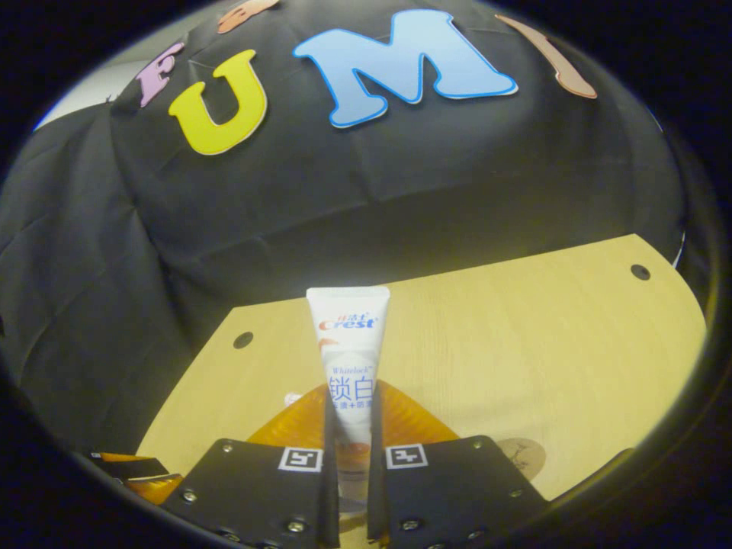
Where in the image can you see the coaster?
(524, 457)

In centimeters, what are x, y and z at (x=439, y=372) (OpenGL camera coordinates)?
(9.2, -13.6, -26.9)

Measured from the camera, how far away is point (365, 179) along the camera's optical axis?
1.394 feet

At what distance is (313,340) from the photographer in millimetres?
408

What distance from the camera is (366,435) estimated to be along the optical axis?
11.0 centimetres

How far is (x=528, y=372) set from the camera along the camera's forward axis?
21.7 centimetres

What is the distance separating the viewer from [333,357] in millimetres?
111

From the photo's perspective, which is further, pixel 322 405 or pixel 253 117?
pixel 253 117

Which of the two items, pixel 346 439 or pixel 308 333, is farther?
pixel 308 333

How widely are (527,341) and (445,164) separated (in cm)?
34.4

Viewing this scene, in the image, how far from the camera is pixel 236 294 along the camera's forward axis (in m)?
0.63

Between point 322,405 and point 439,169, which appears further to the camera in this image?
point 439,169

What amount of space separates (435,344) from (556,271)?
28.2cm

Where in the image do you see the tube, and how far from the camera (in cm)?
[348,359], 11.1 cm

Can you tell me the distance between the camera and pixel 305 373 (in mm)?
338

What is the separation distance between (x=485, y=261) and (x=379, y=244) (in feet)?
0.72

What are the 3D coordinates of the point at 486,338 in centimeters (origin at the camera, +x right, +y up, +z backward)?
(16.4, -9.6, -29.3)

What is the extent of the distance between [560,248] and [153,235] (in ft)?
3.75

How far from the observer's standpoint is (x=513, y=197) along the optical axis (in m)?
0.37
